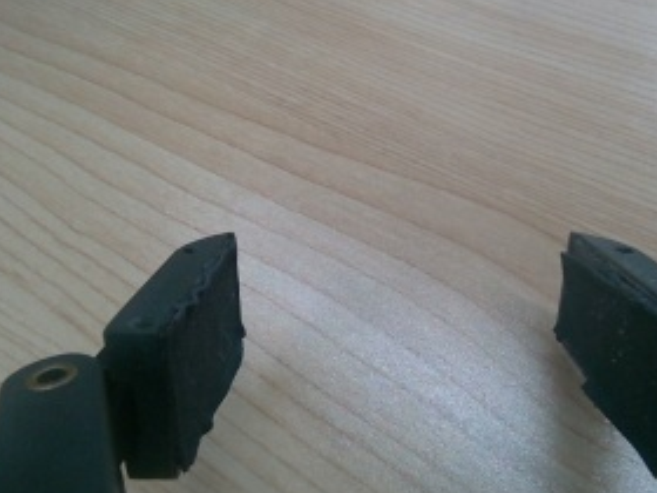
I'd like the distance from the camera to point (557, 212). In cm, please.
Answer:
Maybe 12.6 cm.
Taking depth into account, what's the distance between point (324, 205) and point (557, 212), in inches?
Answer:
I'd say 2.4 in.
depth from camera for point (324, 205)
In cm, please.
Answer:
It's 13.8 cm away.
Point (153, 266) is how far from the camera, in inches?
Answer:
The camera is 5.4 in from point (153, 266).
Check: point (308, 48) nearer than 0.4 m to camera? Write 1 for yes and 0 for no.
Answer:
1
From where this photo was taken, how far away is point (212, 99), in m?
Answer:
Looks like 0.169 m.
